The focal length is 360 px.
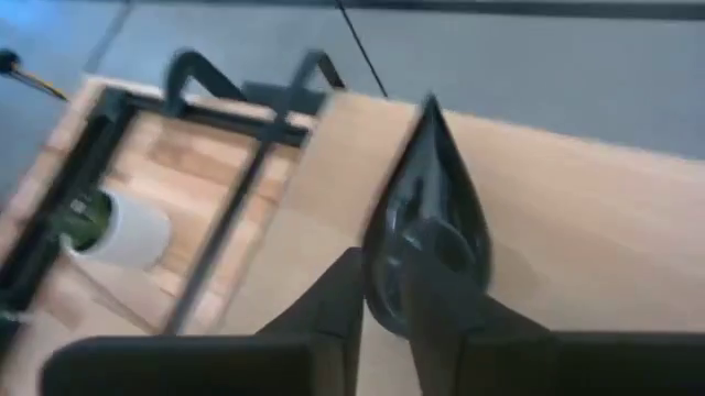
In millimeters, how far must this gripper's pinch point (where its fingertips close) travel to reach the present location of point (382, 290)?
37

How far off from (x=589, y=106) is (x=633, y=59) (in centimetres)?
20.3

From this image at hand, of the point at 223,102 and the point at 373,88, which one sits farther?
the point at 373,88

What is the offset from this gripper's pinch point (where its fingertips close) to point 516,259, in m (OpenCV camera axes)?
(0.063, 0.007, 0.048)

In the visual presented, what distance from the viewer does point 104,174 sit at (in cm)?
50.8

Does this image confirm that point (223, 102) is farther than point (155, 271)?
Yes

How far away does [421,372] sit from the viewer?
0.084 meters

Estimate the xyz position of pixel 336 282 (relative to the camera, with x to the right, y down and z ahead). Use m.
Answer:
(-0.003, 0.018, 0.078)

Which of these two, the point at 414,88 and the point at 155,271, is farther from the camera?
the point at 414,88

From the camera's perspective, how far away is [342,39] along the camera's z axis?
61.49 inches

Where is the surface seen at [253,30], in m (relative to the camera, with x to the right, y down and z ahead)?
(-0.488, -0.866, 1.800)

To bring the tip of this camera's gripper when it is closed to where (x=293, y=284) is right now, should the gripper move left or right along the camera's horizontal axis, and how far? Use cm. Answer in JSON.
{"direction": "left", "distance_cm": 4.1}

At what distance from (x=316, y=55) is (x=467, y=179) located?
4.31 inches

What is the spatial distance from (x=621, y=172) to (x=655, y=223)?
0.025 m

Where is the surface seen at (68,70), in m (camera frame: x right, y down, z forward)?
(-1.850, -0.856, 2.326)

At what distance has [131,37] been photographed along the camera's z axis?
7.206ft

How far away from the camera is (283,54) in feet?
5.438

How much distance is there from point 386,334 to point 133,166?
0.469 m

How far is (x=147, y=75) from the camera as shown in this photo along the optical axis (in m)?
1.999

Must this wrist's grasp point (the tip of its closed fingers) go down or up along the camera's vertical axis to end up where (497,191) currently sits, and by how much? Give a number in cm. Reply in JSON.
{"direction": "up", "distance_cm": 2.3}

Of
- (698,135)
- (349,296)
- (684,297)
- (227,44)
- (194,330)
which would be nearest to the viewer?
(349,296)

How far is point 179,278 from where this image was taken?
0.401 m

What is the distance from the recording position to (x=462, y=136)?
0.185 metres

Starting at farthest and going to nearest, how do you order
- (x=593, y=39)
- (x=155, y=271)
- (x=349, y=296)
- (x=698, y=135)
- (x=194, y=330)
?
(x=593, y=39) > (x=698, y=135) > (x=155, y=271) > (x=194, y=330) > (x=349, y=296)

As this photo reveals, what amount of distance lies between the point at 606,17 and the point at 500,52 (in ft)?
1.121

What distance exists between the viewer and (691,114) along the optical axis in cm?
100.7

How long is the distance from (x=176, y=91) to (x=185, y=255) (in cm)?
21.7
